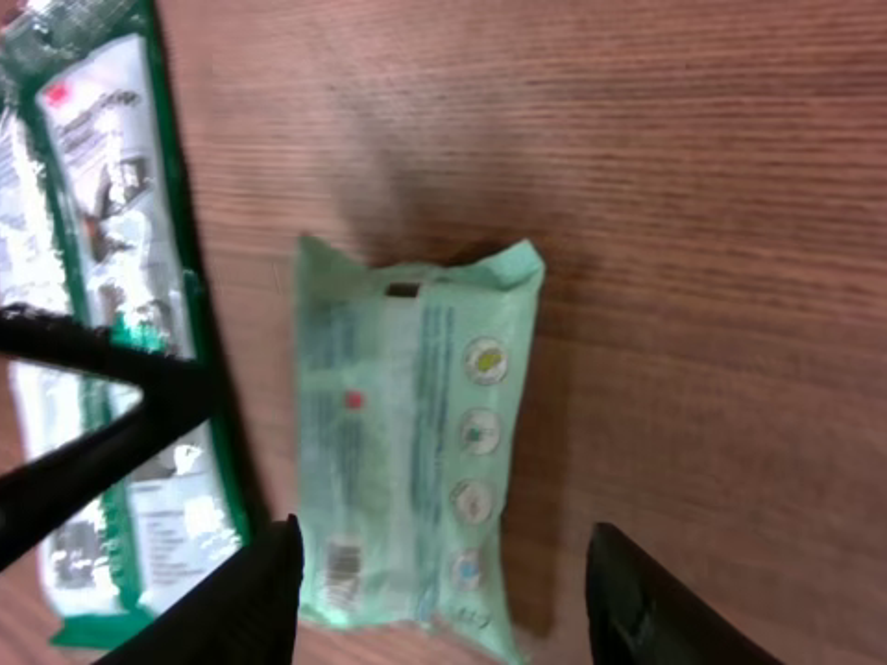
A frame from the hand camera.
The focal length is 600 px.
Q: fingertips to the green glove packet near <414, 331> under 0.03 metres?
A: No
